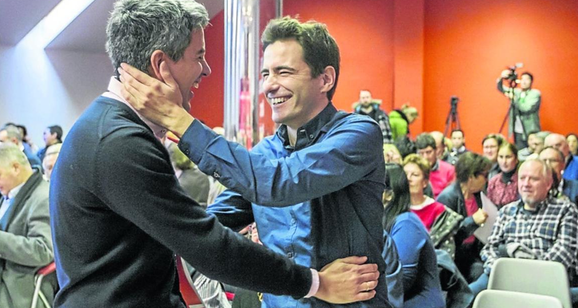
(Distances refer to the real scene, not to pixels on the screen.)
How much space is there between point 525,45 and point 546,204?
26.7 ft

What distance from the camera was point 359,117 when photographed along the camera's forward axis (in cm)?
179

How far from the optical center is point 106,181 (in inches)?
55.6

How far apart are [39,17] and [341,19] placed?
492 centimetres

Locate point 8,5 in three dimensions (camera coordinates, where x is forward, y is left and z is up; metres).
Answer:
(10.27, 3.79, 2.00)

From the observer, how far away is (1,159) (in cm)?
397

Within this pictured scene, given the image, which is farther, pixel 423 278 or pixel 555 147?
pixel 555 147

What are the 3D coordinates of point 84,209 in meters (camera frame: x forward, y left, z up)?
(1.45, 0.39, -0.11)

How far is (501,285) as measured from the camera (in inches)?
153

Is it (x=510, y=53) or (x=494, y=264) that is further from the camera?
(x=510, y=53)

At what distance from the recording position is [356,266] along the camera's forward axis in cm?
168

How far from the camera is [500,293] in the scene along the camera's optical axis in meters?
3.32

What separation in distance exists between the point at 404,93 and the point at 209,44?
11.6ft

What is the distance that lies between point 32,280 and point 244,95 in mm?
2026

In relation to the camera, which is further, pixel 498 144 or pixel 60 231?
pixel 498 144

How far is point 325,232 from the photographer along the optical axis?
5.67ft

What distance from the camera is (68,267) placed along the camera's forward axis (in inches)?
58.0

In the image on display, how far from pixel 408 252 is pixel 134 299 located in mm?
1844

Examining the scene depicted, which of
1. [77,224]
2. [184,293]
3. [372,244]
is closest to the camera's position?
[77,224]

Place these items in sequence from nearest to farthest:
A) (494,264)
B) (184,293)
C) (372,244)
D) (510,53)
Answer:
(372,244)
(184,293)
(494,264)
(510,53)

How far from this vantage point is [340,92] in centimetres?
1307

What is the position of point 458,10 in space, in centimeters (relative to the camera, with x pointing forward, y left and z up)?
(1228, -274, 232)

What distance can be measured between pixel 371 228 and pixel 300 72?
0.41 meters
